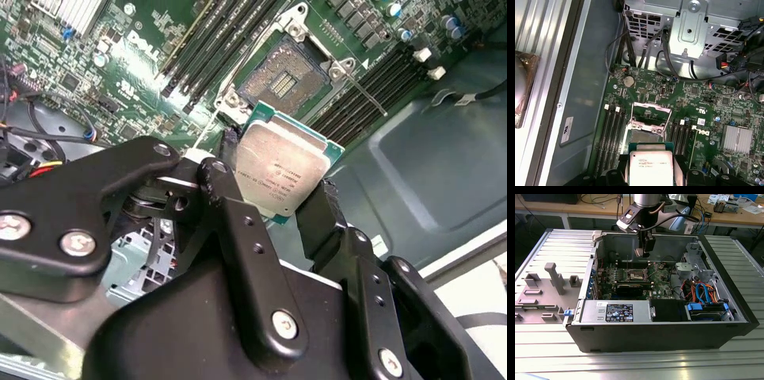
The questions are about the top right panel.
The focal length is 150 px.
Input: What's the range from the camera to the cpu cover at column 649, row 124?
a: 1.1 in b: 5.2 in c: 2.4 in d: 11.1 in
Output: d
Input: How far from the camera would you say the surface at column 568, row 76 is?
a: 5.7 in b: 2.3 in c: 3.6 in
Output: a
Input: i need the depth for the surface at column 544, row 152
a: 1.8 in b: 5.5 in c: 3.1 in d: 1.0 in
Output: b
